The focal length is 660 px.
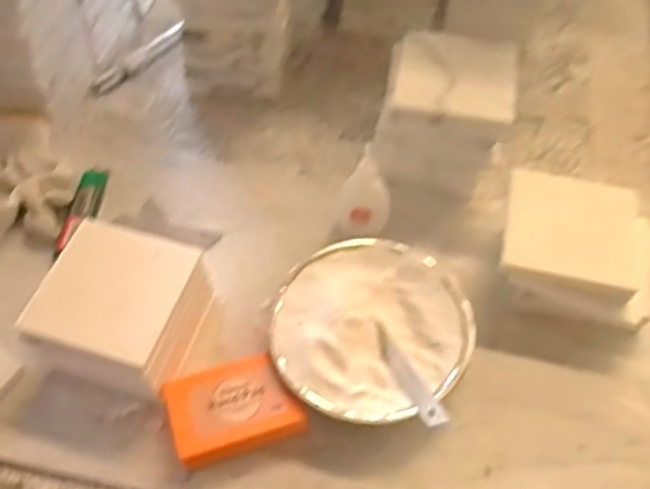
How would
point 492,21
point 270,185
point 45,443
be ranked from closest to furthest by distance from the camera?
1. point 45,443
2. point 270,185
3. point 492,21

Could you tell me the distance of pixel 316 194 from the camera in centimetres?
63.1

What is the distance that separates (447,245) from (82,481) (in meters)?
0.349

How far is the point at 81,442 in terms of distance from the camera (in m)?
0.487

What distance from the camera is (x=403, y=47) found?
1.928 ft

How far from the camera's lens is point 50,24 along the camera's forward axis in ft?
2.030

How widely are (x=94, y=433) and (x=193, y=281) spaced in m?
0.135

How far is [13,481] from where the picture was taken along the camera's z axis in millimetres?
483

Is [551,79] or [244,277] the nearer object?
[244,277]

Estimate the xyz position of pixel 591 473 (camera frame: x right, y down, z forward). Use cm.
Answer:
(19.1, 16.4, 47.4)

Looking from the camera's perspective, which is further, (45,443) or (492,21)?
(492,21)

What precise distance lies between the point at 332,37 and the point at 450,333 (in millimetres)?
413

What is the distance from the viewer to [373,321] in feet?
1.655

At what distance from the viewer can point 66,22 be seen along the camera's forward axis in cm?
66.0

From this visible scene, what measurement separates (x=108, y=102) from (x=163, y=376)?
35.7 cm

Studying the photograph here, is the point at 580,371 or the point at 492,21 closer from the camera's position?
the point at 580,371

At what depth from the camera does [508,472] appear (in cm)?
47.7

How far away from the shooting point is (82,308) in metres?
0.480

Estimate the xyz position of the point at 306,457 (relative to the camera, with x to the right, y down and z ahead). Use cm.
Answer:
(-1.3, 15.5, 48.0)

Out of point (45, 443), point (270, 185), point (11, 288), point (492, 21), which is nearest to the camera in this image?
point (45, 443)

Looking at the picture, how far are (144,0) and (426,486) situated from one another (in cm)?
63.3

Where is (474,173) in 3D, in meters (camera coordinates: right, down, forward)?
(0.131, -0.062, 0.577)

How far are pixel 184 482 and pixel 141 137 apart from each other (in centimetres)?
35.8
